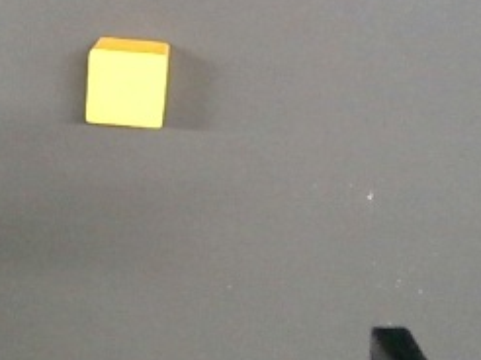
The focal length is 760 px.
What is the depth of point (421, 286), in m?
0.581
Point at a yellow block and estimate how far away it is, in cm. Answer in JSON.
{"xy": [128, 69], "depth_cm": 49.5}
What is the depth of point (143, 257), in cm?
57.6
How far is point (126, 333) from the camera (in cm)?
59.0
